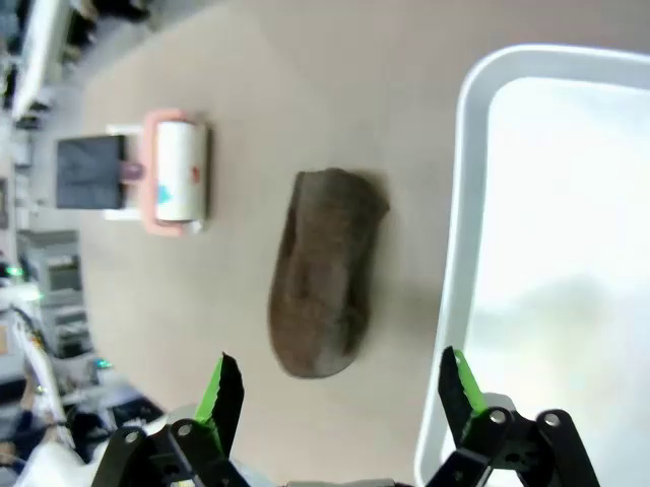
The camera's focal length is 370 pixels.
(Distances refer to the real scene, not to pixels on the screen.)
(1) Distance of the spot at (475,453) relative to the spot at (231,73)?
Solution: 15.9 inches.
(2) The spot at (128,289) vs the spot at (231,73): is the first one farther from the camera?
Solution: Yes.
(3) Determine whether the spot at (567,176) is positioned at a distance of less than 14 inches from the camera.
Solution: Yes.
